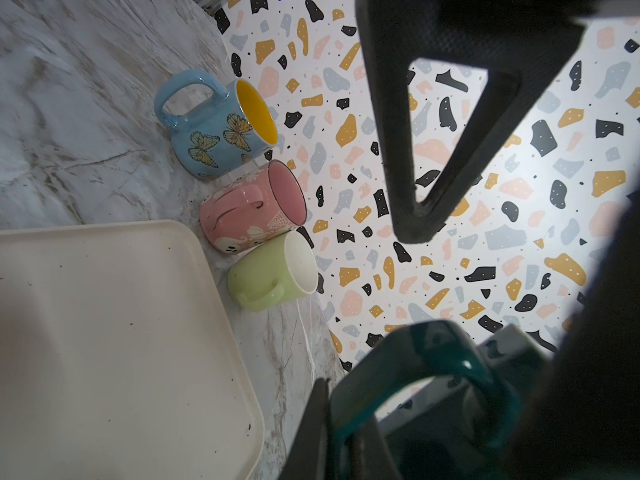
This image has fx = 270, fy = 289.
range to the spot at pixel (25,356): 7.4 in
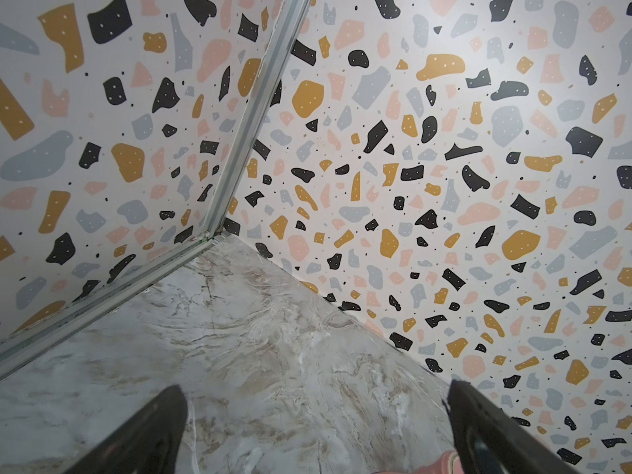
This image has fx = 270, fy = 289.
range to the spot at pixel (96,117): 11.3 in
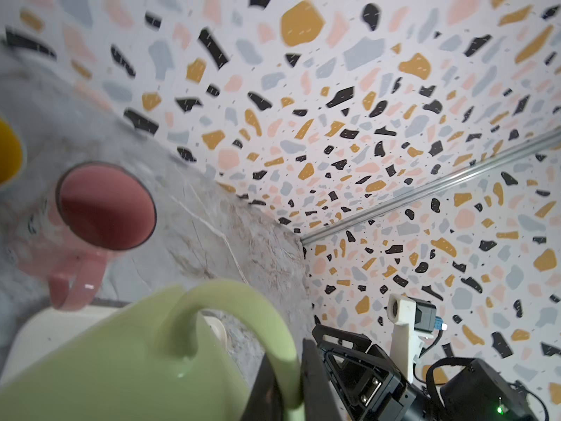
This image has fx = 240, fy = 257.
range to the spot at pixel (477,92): 20.0 in
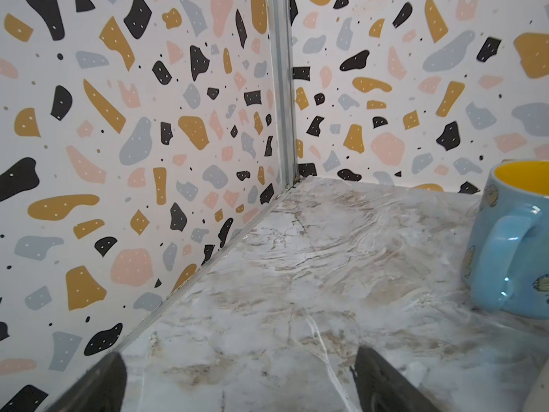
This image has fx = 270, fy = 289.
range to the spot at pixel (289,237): 16.4 in
